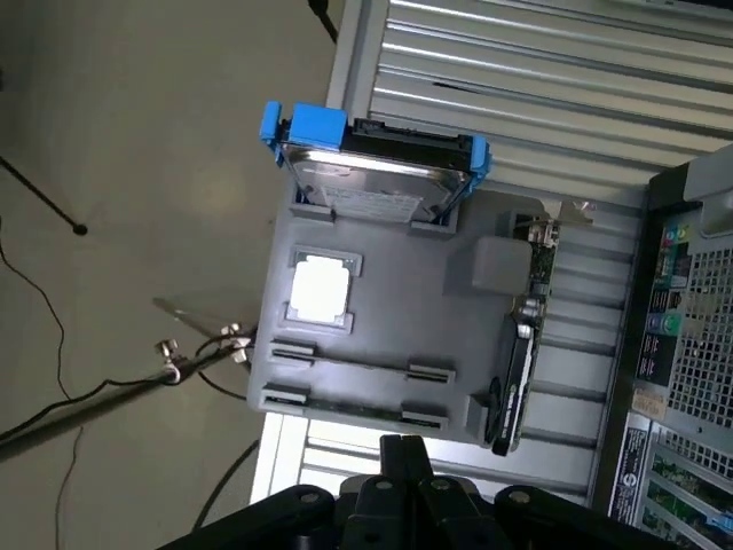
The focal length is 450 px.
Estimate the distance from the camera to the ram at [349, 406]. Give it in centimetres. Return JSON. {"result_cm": 36.3}
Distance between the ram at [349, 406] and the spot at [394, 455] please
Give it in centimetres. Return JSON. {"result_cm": 23.8}
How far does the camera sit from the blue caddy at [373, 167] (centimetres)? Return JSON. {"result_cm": 22.8}
